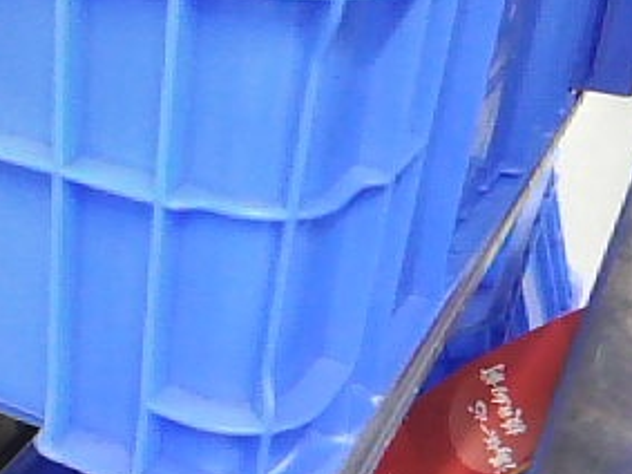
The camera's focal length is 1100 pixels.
[request] Give an estimate of the distance between the blue crate seen at (117, 86) and the surface at (195, 403). Use a full sentence.
[reply] The blue crate seen at (117, 86) and the surface at (195, 403) sit about 7.7 cm from each other.
[request] Give an estimate of the distance between the surface at (289, 316) and the surface at (282, 168). Use a full sentence.
[reply] The surface at (289, 316) and the surface at (282, 168) sit about 3.9 cm from each other.
[request] Give an estimate of the distance between the surface at (56, 267) and the surface at (204, 446). Use a full sentence.
[reply] The surface at (56, 267) and the surface at (204, 446) sit about 5.8 cm from each other.
[request] Give an estimate of the distance between the surface at (327, 213) and the surface at (568, 416). Use a full sentence.
[reply] The surface at (327, 213) and the surface at (568, 416) sit about 10.4 cm from each other.
[request] I need to know: is the blue crate seen at (117, 86) over 10 cm from the camera?
[reply] yes
